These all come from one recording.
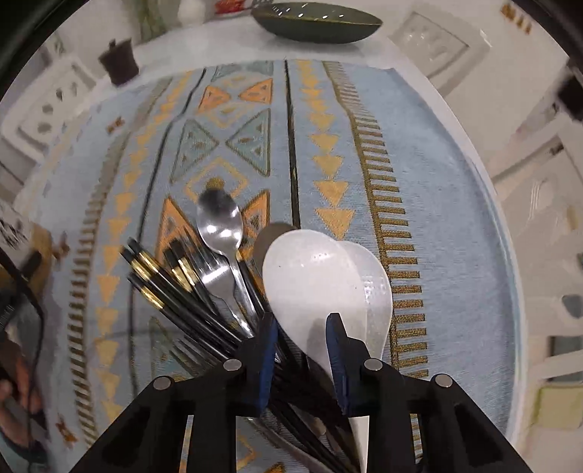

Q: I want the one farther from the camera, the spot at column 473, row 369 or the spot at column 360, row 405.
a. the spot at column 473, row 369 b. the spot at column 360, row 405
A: a
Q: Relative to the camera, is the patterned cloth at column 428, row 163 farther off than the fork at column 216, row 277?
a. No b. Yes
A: b
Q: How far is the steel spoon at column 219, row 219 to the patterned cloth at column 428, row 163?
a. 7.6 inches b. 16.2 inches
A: a
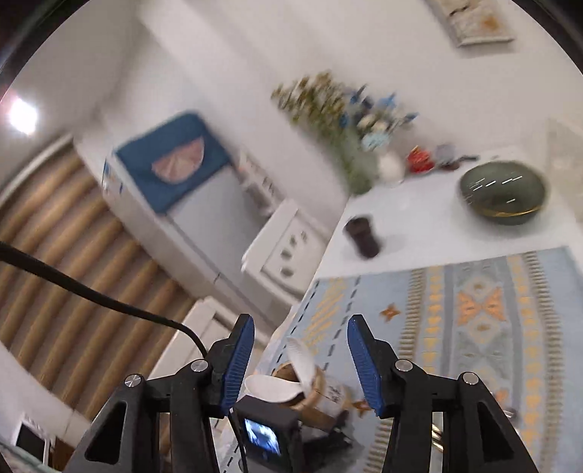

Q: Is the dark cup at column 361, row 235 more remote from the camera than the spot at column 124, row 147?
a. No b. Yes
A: a
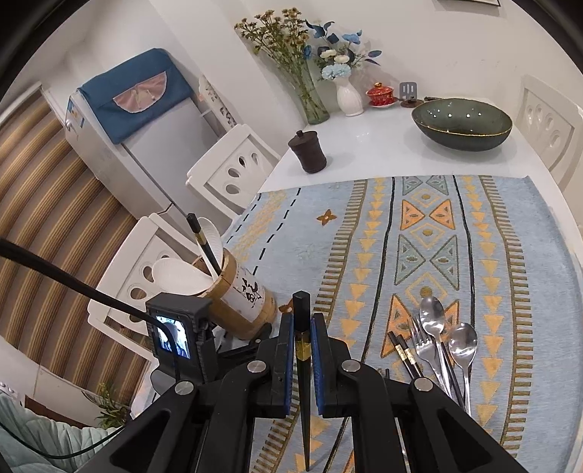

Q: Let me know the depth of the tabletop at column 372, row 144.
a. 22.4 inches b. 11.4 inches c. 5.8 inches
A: a
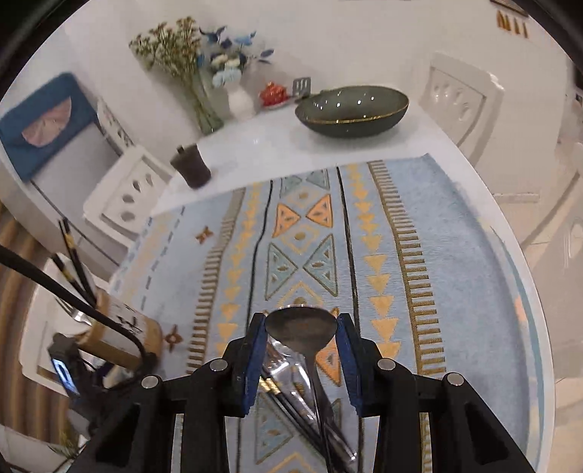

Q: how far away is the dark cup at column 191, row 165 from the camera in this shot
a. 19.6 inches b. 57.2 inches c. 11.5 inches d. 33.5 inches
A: a
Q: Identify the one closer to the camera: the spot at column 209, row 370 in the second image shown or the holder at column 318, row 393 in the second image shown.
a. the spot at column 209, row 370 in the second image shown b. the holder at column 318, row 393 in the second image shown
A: a
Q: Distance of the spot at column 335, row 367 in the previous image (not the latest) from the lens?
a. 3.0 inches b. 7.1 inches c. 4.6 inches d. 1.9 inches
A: a
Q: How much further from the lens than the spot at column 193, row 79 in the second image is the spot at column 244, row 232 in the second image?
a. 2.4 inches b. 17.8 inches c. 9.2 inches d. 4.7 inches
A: b
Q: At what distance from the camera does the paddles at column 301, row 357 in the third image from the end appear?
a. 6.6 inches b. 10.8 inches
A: b
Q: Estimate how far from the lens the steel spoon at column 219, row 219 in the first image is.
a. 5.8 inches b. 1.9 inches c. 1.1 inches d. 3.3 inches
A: a
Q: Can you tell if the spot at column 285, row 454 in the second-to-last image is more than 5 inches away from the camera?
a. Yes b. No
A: a
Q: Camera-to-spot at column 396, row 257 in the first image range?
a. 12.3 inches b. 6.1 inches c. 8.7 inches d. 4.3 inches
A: b
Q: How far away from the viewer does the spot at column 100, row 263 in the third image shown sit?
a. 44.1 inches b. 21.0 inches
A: a
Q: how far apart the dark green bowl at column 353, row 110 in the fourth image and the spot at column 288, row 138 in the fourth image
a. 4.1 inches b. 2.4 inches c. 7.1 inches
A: c
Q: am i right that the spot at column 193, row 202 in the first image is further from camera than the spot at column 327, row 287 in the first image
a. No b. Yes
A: b
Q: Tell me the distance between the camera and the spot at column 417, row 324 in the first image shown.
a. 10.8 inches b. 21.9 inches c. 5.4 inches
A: c
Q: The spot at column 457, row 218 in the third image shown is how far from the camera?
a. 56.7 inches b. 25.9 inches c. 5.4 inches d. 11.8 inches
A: d
